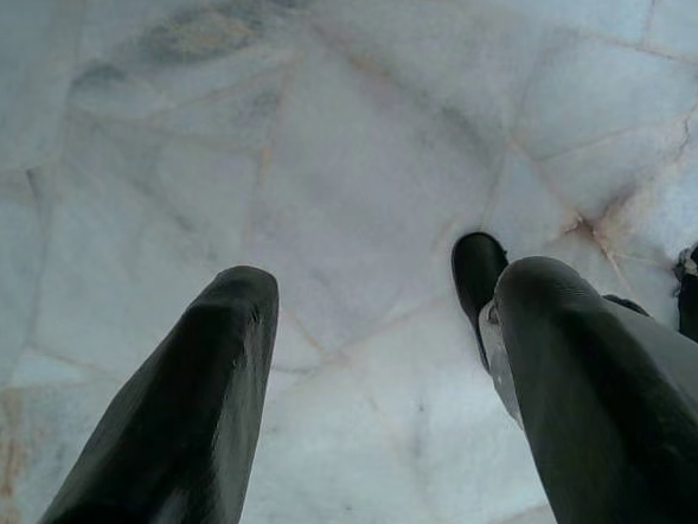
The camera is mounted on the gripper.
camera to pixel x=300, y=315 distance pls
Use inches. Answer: 26.0 inches from the camera.
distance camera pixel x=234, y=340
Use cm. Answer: 7.2 centimeters from the camera.
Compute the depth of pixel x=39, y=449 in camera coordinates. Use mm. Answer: It's roughly 765 millimeters from the lens.
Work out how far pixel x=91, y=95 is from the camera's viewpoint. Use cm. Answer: That's 66.7 centimeters.
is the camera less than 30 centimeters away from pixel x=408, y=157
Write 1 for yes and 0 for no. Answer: 0
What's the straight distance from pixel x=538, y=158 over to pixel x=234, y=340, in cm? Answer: That's roughly 59.2 centimeters.
